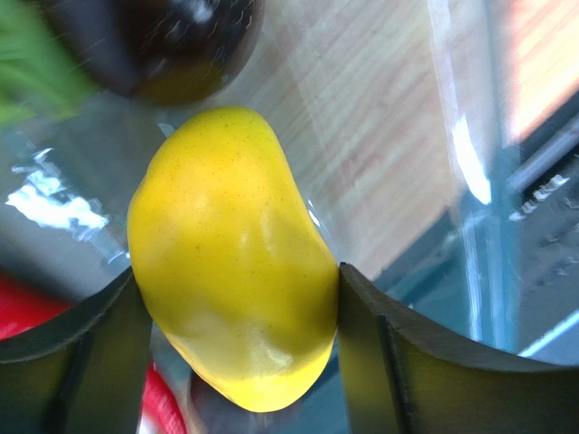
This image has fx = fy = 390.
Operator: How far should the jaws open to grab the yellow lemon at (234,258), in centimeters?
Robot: 5.6 cm
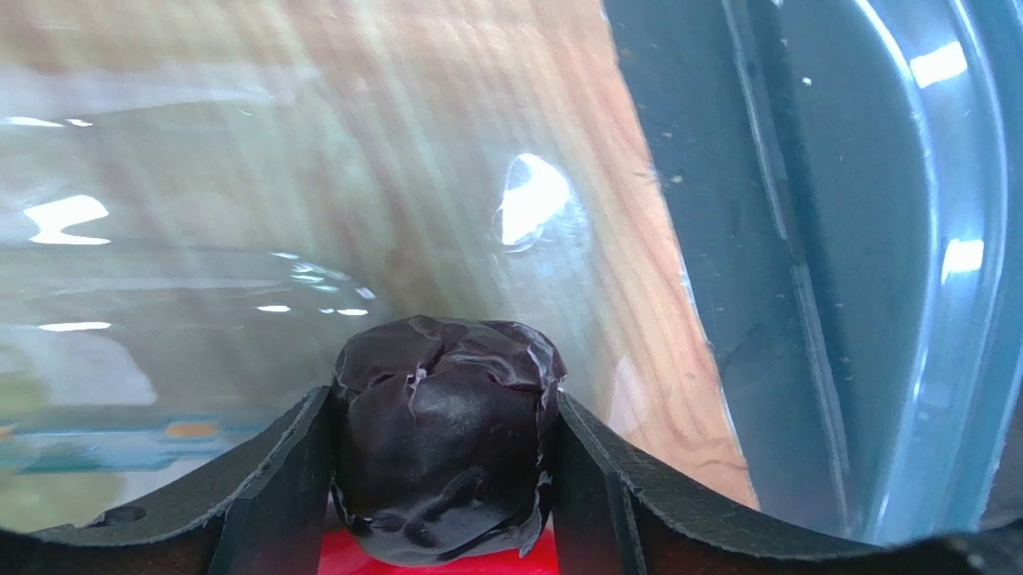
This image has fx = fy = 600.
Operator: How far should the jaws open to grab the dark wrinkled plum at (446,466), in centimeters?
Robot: 4.6 cm
